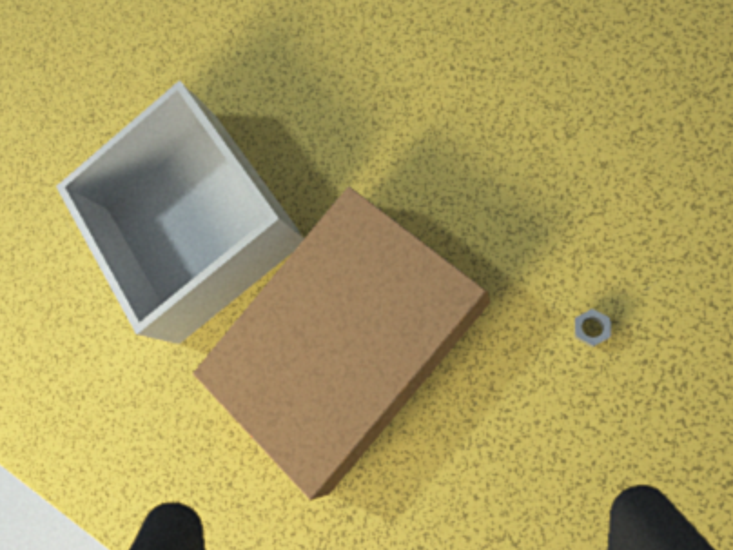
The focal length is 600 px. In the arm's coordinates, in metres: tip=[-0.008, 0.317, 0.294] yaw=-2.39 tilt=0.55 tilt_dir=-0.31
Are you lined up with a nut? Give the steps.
Nut: pixel (597, 318)
Where the gripper would land: (495, 461)
Offset right in the image: about 0.068 m
Offset up in the image: about 0.082 m
Image right, in the arm's axes = (cos(yaw), sin(yaw)) = (cos(-2.39), sin(-2.39)) = (-0.731, -0.683)
Image up, in the arm's axes = (-sin(yaw), cos(yaw)) = (0.683, -0.731)
Move = offset right * image right + offset up * image up = 0.068 * (-0.731, -0.683) + 0.082 * (0.683, -0.731) = (0.006, -0.106) m
Target = tip + move = (-0.008, 0.317) + (0.006, -0.106) = (-0.002, 0.211) m
Distance to move = sqrt(0.006^2 + (-0.106)^2) = 0.106 m
Lined up (within 0.02 m)? 0.106 >= 0.02, so no
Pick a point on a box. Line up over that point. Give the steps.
Box: pixel (340, 342)
Where the gripper would land: (495, 461)
Offset right in the image: about -0.085 m
Offset up in the image: about 0.074 m
Image right, in the arm's axes = (cos(yaw), sin(yaw)) = (cos(-2.39), sin(-2.39)) = (-0.731, -0.683)
Image up, in the arm's axes = (-sin(yaw), cos(yaw)) = (0.683, -0.731)
Move = offset right * image right + offset up * image up = -0.085 * (-0.731, -0.683) + 0.074 * (0.683, -0.731) = (0.113, 0.004) m
Target = tip + move = (-0.008, 0.317) + (0.113, 0.004) = (0.105, 0.321) m
Distance to move = sqrt(0.113^2 + 0.004^2) = 0.113 m
Lined up before moving (within 0.02 m)? 0.113 >= 0.02, so no
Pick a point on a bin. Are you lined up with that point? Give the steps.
Bin: pixel (176, 216)
Where the gripper would land: (495, 461)
Offset right in the image: about -0.227 m
Offset up in the image: about 0.188 m
Image right, in the arm's axes = (cos(yaw), sin(yaw)) = (cos(-2.39), sin(-2.39)) = (-0.731, -0.683)
Image up, in the arm's axes = (-sin(yaw), cos(yaw)) = (0.683, -0.731)
Move = offset right * image right + offset up * image up = -0.227 * (-0.731, -0.683) + 0.188 * (0.683, -0.731) = (0.294, 0.018) m
Target = tip + move = (-0.008, 0.317) + (0.294, 0.018) = (0.286, 0.335) m
Distance to move = sqrt(0.294^2 + 0.018^2) = 0.295 m
Lined up (within 0.02 m)? 0.295 >= 0.02, so no
